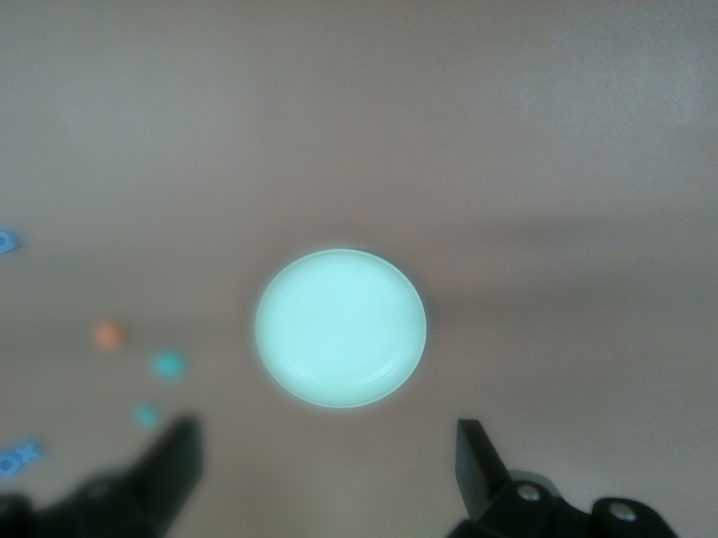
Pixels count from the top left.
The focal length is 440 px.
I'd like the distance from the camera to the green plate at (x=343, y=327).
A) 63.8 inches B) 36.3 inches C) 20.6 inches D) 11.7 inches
C)
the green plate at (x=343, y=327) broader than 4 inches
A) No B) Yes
B)
